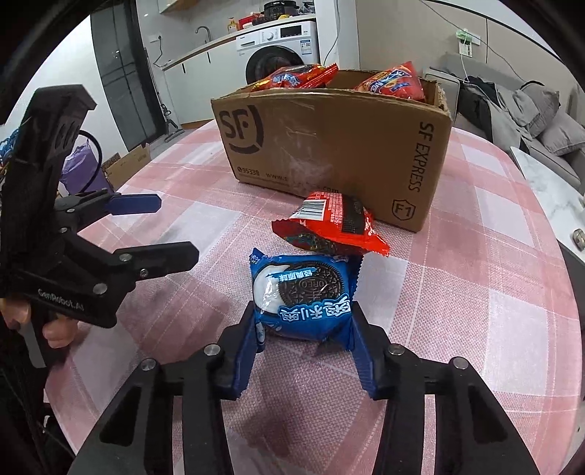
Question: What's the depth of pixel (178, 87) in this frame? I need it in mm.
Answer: 1816

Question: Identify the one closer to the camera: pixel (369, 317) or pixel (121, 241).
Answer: pixel (369, 317)

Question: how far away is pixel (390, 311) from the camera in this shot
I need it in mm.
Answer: 145

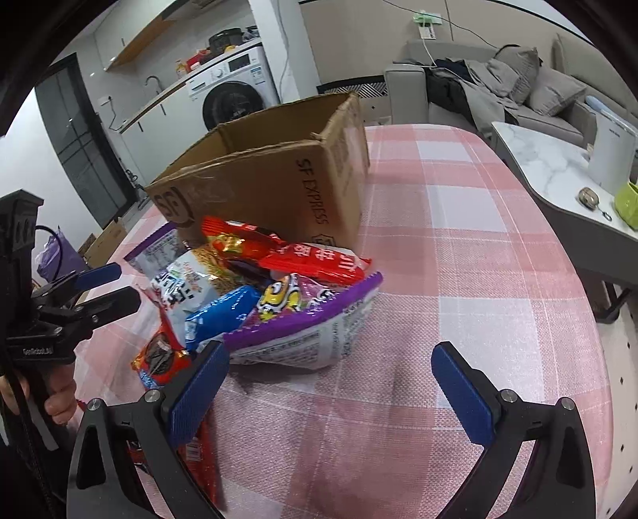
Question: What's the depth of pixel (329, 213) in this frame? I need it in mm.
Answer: 177

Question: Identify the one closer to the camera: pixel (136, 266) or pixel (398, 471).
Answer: pixel (398, 471)

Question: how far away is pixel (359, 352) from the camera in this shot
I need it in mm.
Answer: 166

